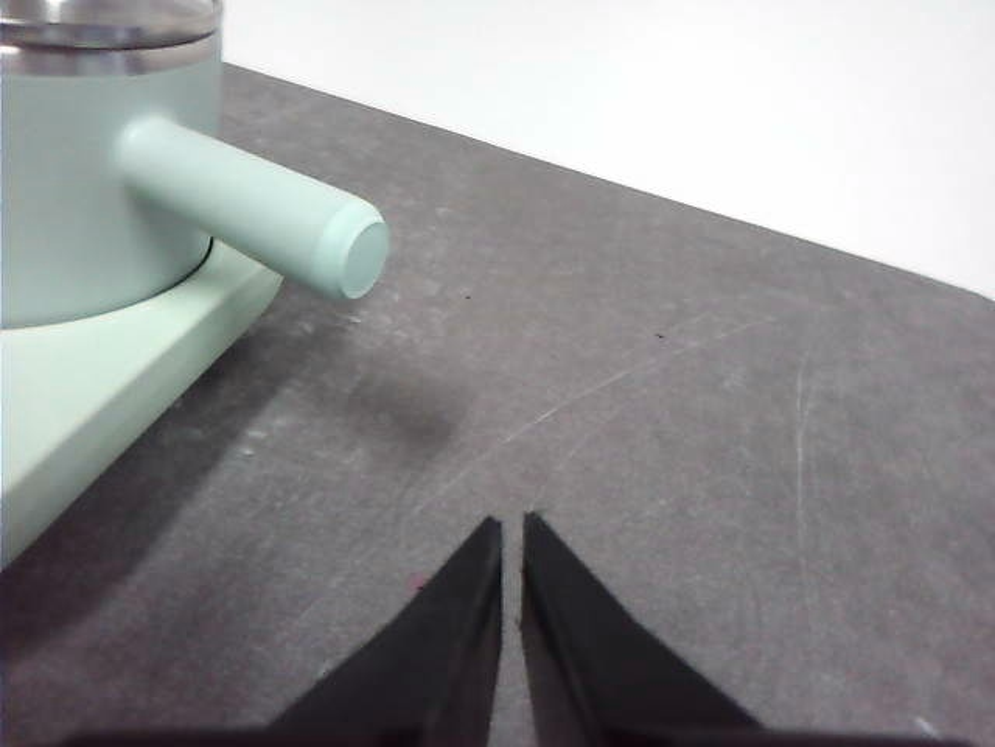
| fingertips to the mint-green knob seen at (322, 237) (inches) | 5 |
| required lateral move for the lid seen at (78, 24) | left |
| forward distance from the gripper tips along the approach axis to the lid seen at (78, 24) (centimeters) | 11 |
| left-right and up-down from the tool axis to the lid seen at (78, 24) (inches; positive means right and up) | [-5, 4] |
